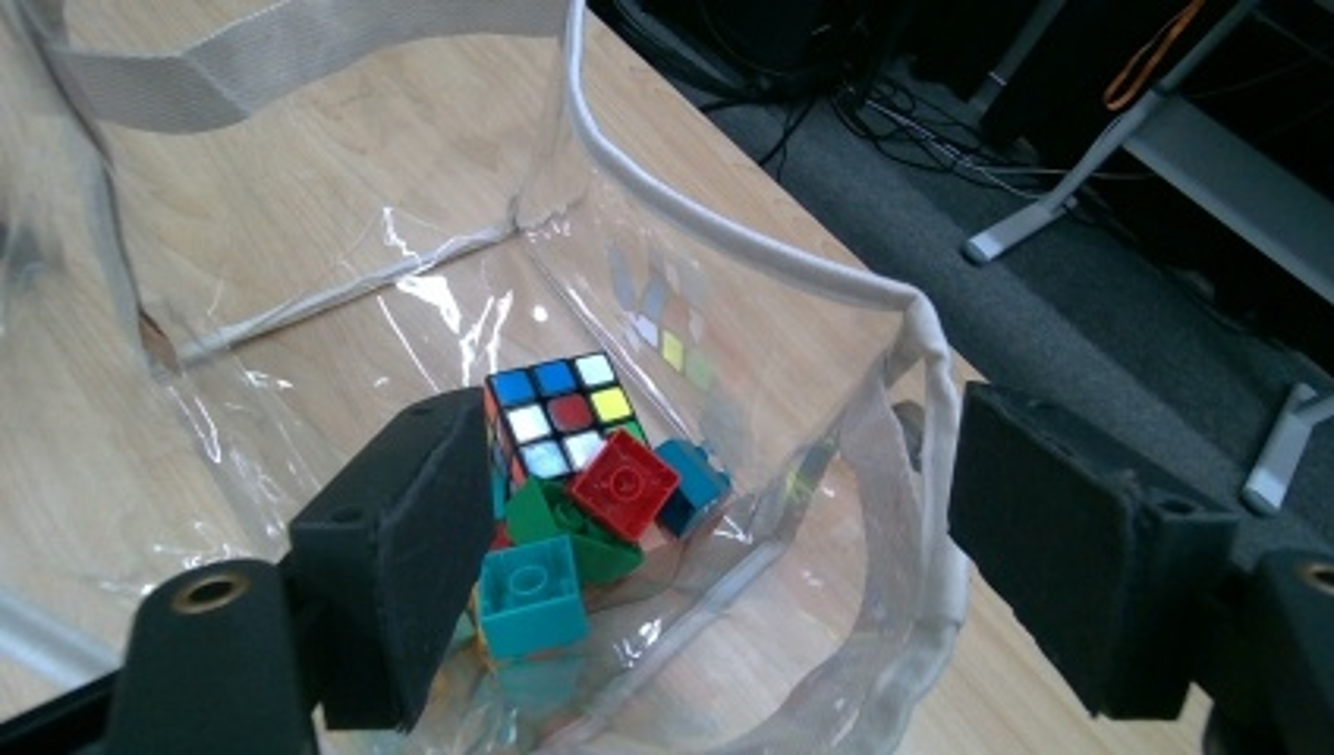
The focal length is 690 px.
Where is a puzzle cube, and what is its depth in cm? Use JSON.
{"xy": [530, 605], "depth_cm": 21.4}
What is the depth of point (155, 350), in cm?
28.1
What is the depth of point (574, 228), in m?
0.429
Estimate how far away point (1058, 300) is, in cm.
164.3
